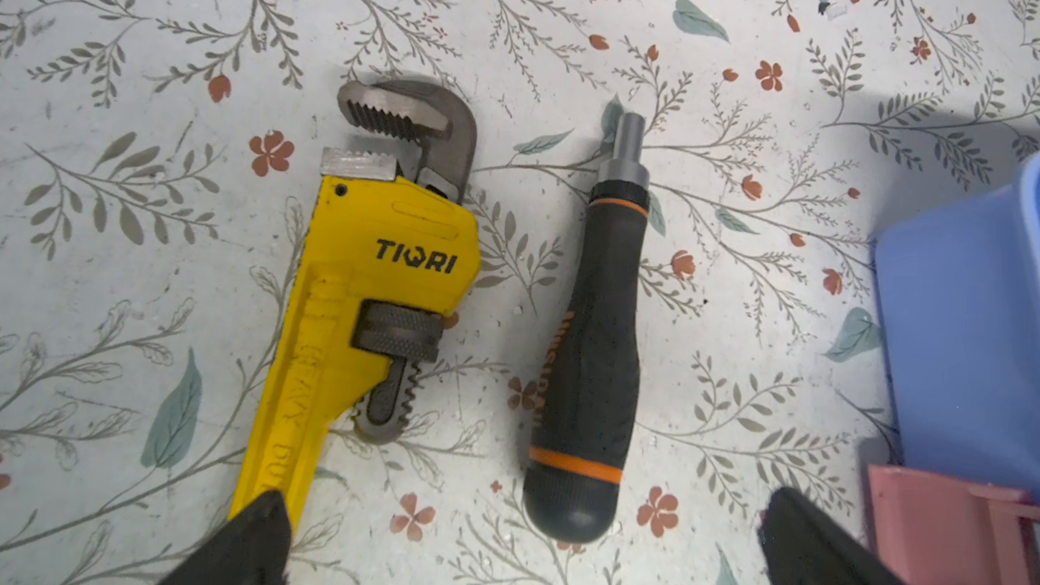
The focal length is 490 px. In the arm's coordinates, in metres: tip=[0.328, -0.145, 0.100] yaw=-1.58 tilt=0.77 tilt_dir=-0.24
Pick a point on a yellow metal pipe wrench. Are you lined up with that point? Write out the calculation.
Yellow metal pipe wrench: pixel (359, 287)
Spot straight below the gripper: (470, 458)
Offset right in the picture ≈ -0.040 m
Offset up in the picture ≈ 0.053 m
Picture right, in the arm's axes = (cos(yaw), sin(yaw)) = (cos(-1.58), sin(-1.58)) = (-0.009, -1.000)
Picture up, in the arm's axes = (-sin(yaw), cos(yaw)) = (1.000, -0.009)
Move = offset right * picture right + offset up * picture up = -0.040 * (-0.009, -1.000) + 0.053 * (1.000, -0.009) = (0.053, 0.040) m
Target = tip + move = (0.328, -0.145) + (0.053, 0.040) = (0.381, -0.105) m
Length of the move = sqrt(0.053^2 + 0.040^2) = 0.066 m
Lined up (within 0.02 m)? 0.066 >= 0.02, so no
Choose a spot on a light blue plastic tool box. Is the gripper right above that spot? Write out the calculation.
Light blue plastic tool box: pixel (955, 377)
Spot straight below the gripper: (470, 458)
Offset right in the picture ≈ 0.189 m
Offset up in the picture ≈ 0.025 m
Picture right, in the arm's axes = (cos(yaw), sin(yaw)) = (cos(-1.58), sin(-1.58)) = (-0.009, -1.000)
Picture up, in the arm's axes = (-sin(yaw), cos(yaw)) = (1.000, -0.009)
Move = offset right * picture right + offset up * picture up = 0.189 * (-0.009, -1.000) + 0.025 * (1.000, -0.009) = (0.023, -0.189) m
Target = tip + move = (0.328, -0.145) + (0.023, -0.189) = (0.351, -0.334) m
Length of the move = sqrt(0.023^2 + (-0.189)^2) = 0.190 m
Lined up (within 0.02 m)? 0.190 >= 0.02, so no
